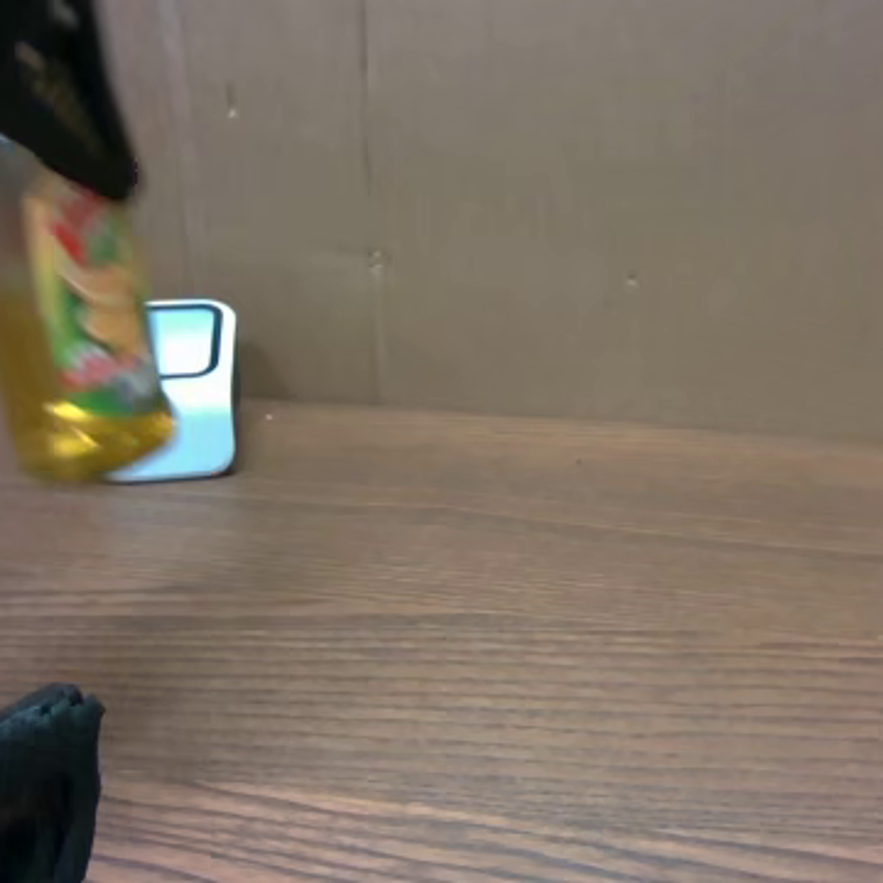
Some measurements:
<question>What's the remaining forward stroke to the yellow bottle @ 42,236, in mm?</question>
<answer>~187 mm</answer>
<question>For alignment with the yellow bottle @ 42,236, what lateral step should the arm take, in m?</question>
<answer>0.155 m left</answer>
